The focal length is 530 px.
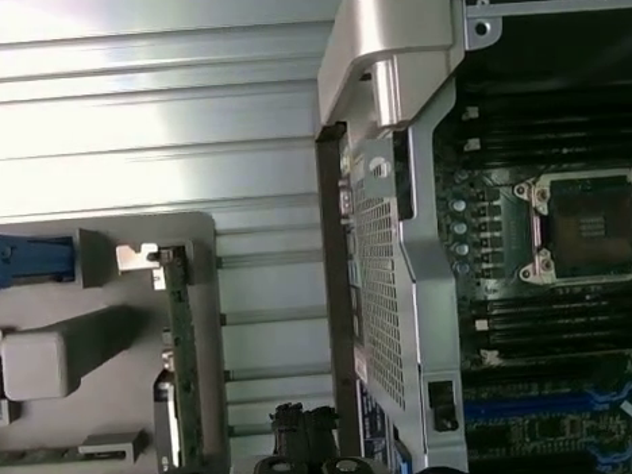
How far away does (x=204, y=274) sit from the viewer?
0.36 m

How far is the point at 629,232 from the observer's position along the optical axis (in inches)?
14.66

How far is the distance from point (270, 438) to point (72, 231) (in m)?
0.19

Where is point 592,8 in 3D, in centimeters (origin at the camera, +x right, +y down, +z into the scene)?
(10.6, -8.8, 21.8)

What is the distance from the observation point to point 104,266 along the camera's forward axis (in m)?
0.35

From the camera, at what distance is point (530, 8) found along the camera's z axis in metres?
0.22

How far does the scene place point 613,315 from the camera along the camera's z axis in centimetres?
37.0

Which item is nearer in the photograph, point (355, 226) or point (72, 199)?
point (355, 226)

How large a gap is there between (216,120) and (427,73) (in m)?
0.19

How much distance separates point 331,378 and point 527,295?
0.14 metres

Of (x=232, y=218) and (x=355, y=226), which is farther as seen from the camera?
(x=232, y=218)

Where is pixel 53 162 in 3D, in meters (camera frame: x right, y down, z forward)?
(-0.183, -0.052, 0.360)

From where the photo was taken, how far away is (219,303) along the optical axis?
366mm

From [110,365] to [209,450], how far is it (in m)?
0.09

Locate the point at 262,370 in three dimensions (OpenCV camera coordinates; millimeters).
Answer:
(-38, 94, 367)

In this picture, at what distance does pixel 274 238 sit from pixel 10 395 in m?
0.20

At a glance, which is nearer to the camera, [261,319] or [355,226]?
[355,226]

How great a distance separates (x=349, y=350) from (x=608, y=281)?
0.594 ft

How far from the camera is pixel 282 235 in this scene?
371 millimetres

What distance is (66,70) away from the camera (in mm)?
363

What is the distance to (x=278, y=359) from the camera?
0.37 m
